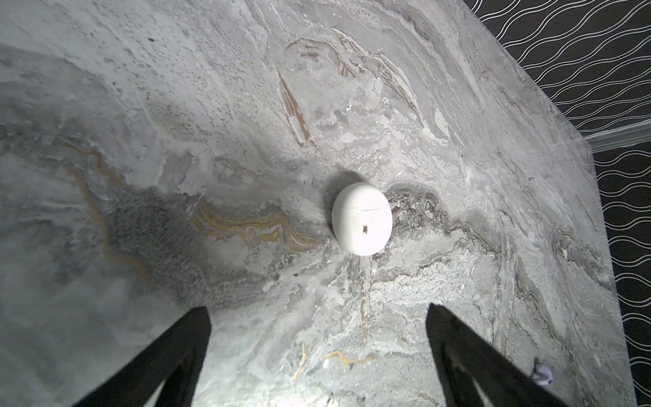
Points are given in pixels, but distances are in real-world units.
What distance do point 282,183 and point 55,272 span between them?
110 mm

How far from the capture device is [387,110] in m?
0.22

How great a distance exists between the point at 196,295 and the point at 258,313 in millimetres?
35

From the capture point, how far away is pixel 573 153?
0.52m

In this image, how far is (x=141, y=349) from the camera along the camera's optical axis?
0.11m

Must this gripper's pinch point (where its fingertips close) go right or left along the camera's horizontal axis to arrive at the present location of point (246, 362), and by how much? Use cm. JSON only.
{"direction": "left", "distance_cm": 4.0}

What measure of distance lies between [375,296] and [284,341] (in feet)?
0.25

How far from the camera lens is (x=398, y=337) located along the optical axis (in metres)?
0.18

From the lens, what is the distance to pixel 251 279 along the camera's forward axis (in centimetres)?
13.4

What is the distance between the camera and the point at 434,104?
26.2cm

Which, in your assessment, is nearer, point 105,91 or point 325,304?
point 105,91

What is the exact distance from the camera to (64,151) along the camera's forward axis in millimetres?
103

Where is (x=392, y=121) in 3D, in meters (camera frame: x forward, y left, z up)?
(0.220, -0.070, 0.062)

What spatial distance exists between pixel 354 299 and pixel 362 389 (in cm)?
5.6

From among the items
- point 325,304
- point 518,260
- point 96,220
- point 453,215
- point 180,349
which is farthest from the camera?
point 518,260

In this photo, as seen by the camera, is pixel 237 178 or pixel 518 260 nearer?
pixel 237 178

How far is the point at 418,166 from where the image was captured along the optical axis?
230 millimetres

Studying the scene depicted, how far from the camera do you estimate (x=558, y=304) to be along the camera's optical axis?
0.35 metres

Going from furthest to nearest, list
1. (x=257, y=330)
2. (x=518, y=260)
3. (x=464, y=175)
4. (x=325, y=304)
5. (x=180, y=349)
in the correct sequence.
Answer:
(x=518, y=260) → (x=464, y=175) → (x=325, y=304) → (x=257, y=330) → (x=180, y=349)

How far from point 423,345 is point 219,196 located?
0.658ft

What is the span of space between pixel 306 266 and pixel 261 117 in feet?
0.32

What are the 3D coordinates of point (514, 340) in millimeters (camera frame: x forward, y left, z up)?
(269, -230, -165)

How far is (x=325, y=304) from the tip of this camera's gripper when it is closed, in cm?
6.6

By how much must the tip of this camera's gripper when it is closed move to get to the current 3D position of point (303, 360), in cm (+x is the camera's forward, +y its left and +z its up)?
(4.8, 1.0, -4.8)

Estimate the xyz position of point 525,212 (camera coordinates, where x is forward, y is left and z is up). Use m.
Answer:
(0.340, -0.307, -0.031)

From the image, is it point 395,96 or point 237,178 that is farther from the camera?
point 395,96

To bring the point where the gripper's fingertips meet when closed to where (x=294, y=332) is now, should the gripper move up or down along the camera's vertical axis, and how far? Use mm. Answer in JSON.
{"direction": "down", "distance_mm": 32}
